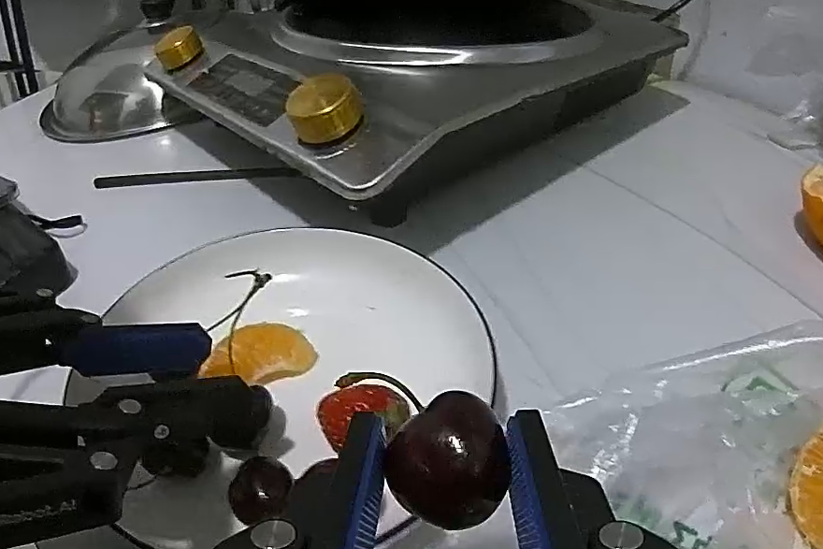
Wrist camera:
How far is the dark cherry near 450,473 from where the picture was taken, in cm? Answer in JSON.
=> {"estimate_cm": 10.6}
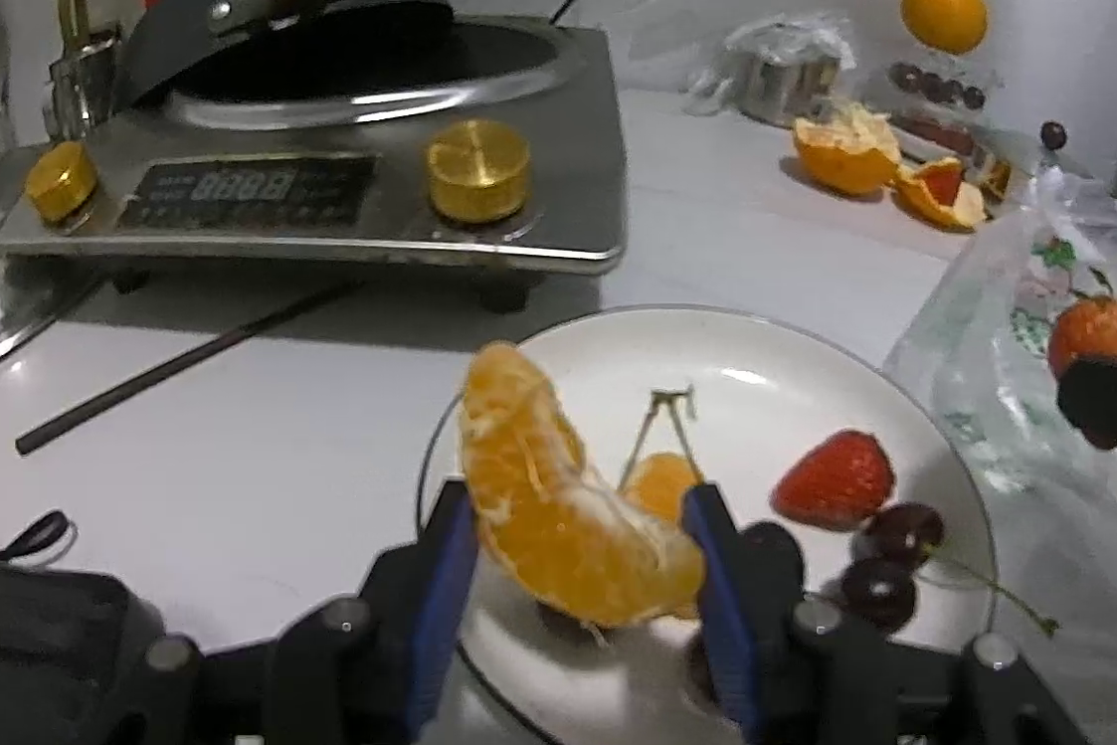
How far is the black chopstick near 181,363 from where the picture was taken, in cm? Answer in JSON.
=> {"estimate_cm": 23.9}
